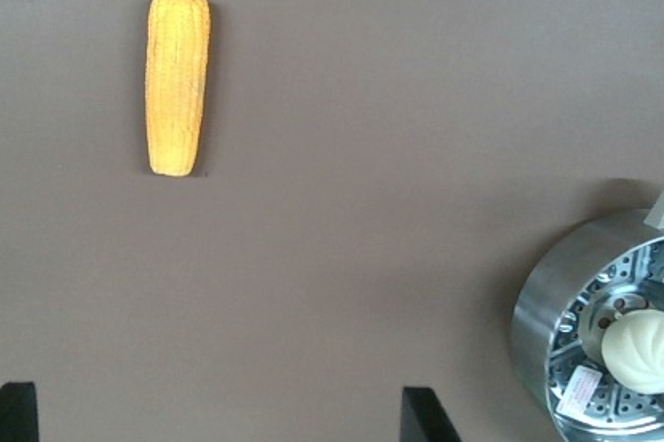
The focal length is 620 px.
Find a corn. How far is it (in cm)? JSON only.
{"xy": [177, 13], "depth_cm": 49.9}
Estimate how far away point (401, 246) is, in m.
0.585
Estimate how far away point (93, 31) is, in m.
0.540
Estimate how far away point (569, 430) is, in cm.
59.3
